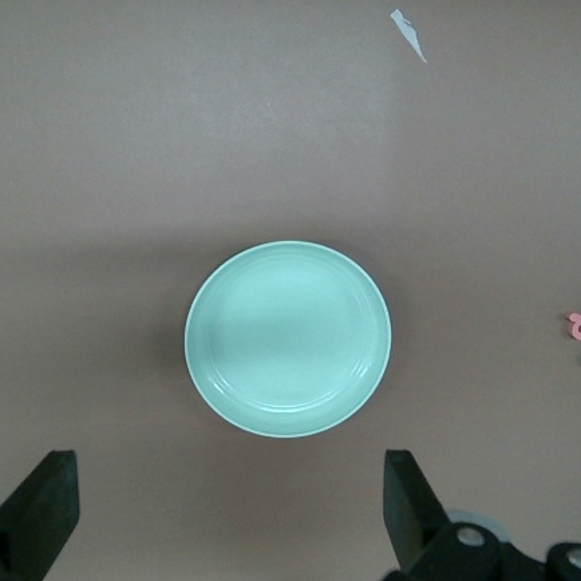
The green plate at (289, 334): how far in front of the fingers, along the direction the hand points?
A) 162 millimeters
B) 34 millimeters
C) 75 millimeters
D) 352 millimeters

D) 352 millimeters

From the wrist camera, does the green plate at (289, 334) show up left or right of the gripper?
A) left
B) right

B) right

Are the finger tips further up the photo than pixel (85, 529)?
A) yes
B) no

A) yes

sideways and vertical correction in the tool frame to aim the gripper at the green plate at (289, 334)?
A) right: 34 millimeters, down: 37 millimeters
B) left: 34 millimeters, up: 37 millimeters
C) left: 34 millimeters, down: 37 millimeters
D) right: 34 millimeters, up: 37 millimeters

A) right: 34 millimeters, down: 37 millimeters

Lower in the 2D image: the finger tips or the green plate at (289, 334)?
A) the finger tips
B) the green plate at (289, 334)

A) the finger tips

